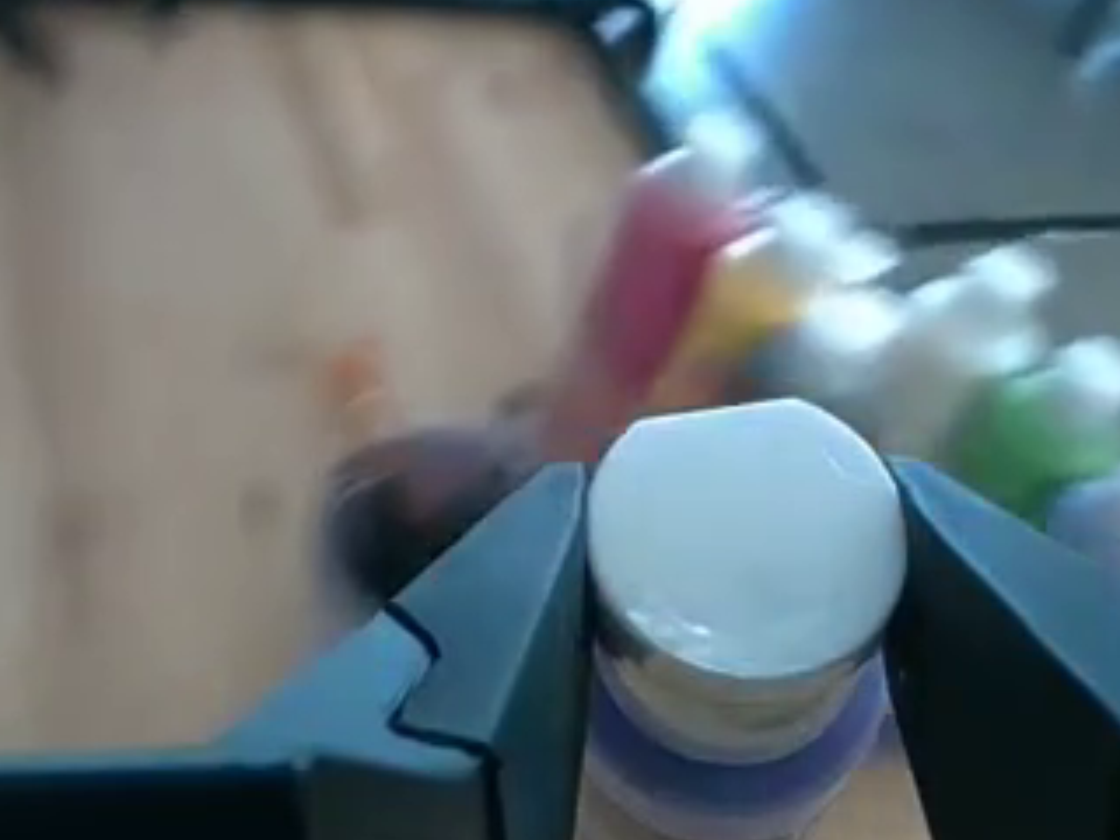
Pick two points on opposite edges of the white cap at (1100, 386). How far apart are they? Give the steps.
Physical size ≈ 3.0 cm
Edges: (1077, 340), (1116, 418)
Apparent size = √((1116 - 1077)² + (418 - 340)²) = 87 px
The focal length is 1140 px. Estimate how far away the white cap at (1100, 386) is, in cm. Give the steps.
Distance from the camera = focal length · physical size / apparent size = 1140 · 3.0 / 87 = 39.3 cm
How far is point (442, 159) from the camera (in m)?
0.643
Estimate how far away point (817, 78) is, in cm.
270.2
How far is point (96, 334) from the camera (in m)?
0.482
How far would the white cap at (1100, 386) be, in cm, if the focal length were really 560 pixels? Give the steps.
Distance from the camera = focal length · physical size / apparent size = 560 · 3.0 / 87 = 19.3 cm
